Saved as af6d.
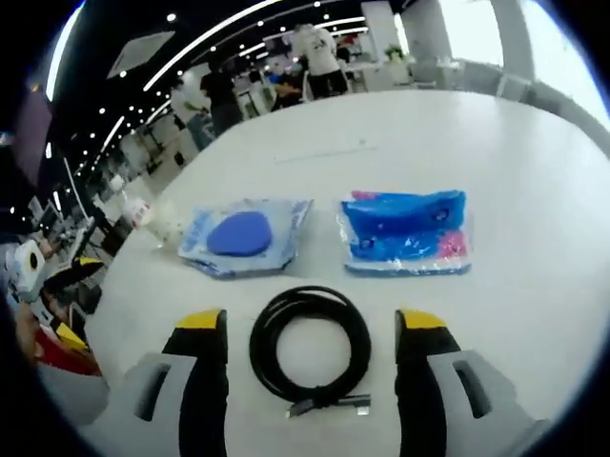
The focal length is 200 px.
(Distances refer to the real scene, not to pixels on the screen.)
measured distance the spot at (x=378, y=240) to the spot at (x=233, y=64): 370 centimetres
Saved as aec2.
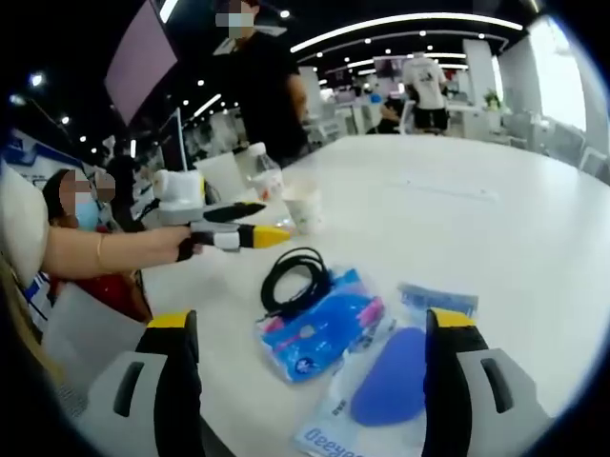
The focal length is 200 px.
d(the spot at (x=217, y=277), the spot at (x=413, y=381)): 34 centimetres
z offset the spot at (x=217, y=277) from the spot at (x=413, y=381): 22 centimetres
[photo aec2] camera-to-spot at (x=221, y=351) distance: 21 centimetres
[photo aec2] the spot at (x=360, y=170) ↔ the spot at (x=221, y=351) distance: 57 centimetres
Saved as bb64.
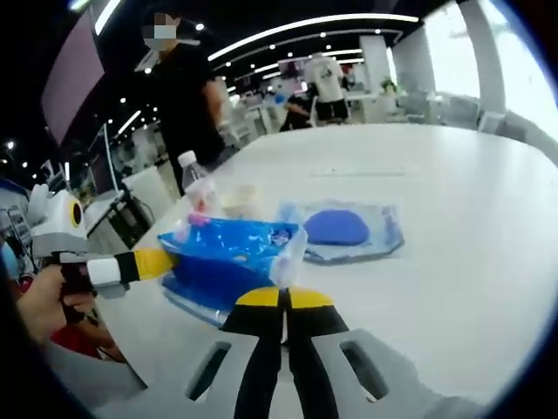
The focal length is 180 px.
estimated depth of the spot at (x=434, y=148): 46 centimetres
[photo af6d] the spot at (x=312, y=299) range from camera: 17 centimetres
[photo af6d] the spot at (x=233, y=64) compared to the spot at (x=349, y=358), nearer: the spot at (x=349, y=358)
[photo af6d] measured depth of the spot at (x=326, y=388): 11 centimetres
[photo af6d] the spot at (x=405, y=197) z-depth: 19 centimetres
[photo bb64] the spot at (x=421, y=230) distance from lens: 24 centimetres
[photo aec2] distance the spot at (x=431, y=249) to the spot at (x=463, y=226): 9 centimetres
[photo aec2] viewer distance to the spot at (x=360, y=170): 59 centimetres
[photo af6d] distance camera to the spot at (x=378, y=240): 19 centimetres
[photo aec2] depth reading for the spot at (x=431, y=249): 26 centimetres
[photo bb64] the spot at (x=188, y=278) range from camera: 15 centimetres
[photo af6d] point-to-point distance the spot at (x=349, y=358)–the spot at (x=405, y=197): 16 centimetres
